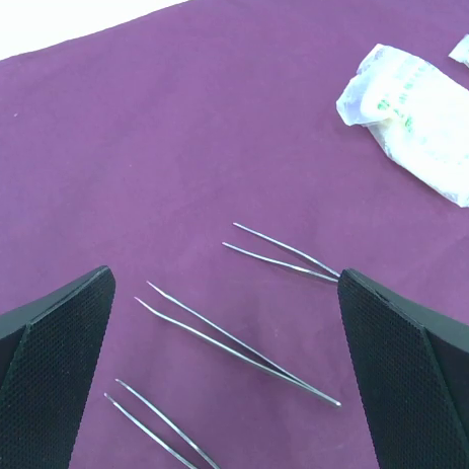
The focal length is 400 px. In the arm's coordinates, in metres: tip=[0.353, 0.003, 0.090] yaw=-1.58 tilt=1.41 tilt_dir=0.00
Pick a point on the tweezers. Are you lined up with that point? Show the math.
Tweezers: at (163, 444)
Going straight down, the gripper lands at: (230, 341)
Error right in the picture ≈ -0.032 m
Error up in the picture ≈ -0.050 m
Picture right, in the arm's axes = (cos(yaw), sin(yaw)) = (cos(-1.58), sin(-1.58)) = (-0.009, -1.000)
Picture up, in the arm's axes = (-sin(yaw), cos(yaw)) = (1.000, -0.009)
Move = error right * picture right + error up * picture up = -0.032 * (-0.009, -1.000) + (-0.050) * (1.000, -0.009) = (-0.050, 0.032) m
New position = tip + move = (0.353, 0.003) + (-0.050, 0.032) = (0.303, 0.035) m
Length of the move = sqrt((-0.050)^2 + 0.032^2) = 0.059 m
Lined up (within 0.02 m)? 0.059 >= 0.02, so no
